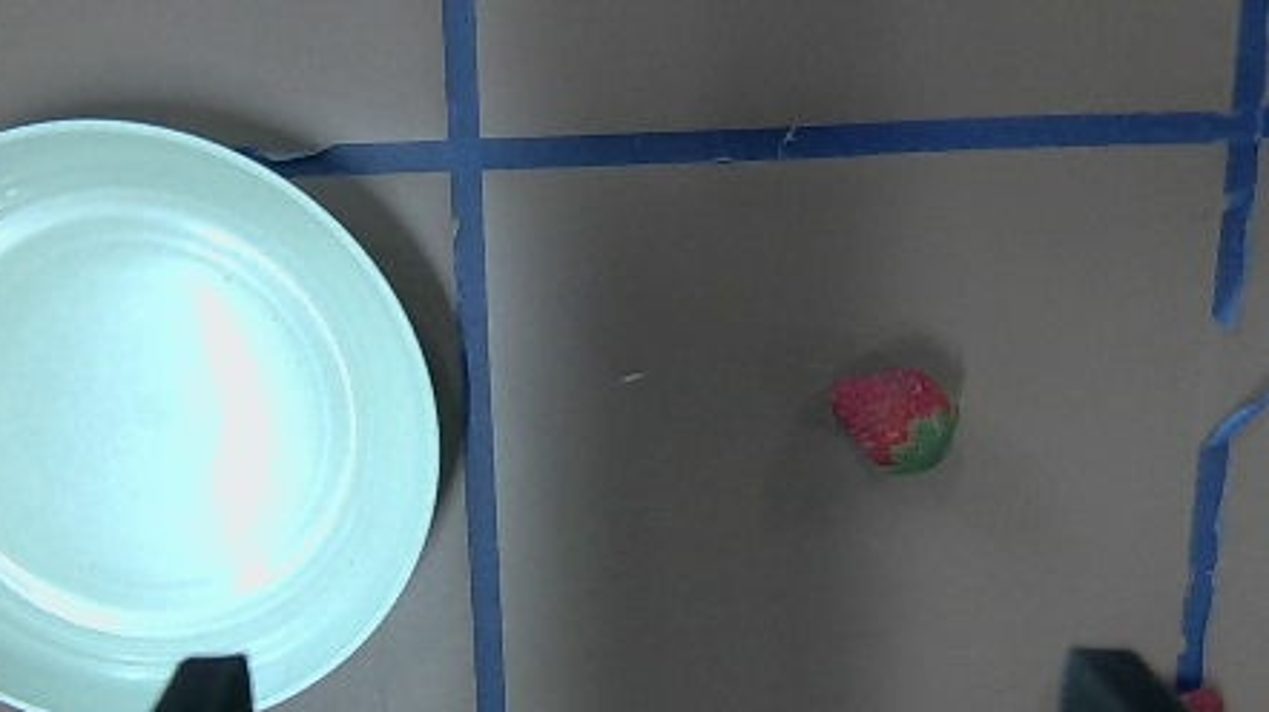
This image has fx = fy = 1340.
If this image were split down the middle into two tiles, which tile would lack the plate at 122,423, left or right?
Right.

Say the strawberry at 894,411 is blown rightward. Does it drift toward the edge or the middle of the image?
The edge.

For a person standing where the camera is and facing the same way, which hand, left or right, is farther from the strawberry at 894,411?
Left.

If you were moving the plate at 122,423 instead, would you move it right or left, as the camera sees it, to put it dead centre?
Right.

